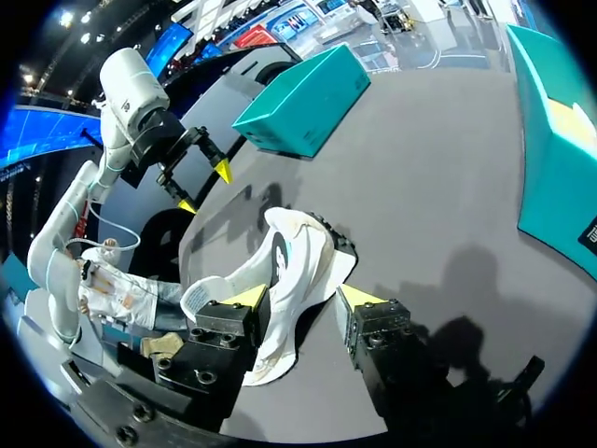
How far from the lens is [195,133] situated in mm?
250

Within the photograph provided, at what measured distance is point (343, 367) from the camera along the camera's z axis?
0.602ft

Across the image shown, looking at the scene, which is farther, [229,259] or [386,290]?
[229,259]

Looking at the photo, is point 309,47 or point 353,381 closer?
point 353,381

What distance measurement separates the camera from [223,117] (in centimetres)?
217.8

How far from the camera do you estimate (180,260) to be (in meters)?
0.767

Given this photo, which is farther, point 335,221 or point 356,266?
point 335,221

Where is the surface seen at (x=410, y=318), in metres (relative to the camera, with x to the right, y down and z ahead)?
(0.116, 0.111, 0.168)

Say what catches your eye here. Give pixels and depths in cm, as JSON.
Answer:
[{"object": "sneaker", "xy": [296, 245], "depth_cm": 20.1}]

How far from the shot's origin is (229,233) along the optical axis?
530mm

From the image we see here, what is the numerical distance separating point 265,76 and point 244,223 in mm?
2603

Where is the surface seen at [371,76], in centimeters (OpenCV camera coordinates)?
(20.5, -41.5, 45.7)

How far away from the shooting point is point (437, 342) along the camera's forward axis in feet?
0.444

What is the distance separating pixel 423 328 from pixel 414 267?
72 mm

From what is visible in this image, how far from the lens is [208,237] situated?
637 mm

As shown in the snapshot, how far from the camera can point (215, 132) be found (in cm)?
220.6

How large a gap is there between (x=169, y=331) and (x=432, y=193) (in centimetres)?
164.7

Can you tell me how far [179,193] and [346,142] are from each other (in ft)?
1.114
